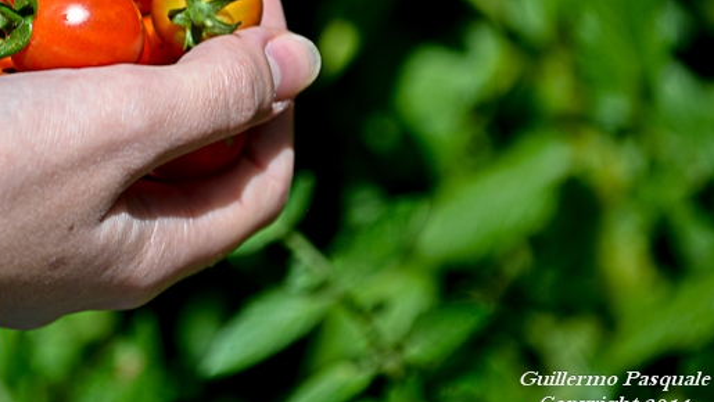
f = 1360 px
[request] What's the camera depth reading for the cherry tomato seen at column 81, row 24 in mm? Format: JSON
[reply] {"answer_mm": 307}
